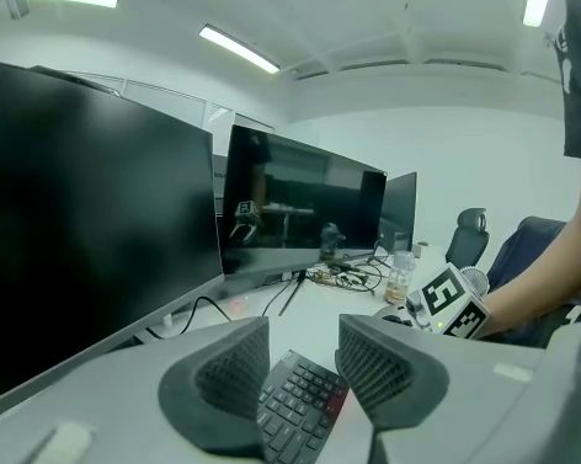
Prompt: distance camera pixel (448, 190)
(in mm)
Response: 1938

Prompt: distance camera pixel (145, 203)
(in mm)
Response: 233

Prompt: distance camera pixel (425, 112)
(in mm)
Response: 2003

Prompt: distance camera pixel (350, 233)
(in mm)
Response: 645

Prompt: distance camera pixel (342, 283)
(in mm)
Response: 687

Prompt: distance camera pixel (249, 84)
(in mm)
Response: 2740

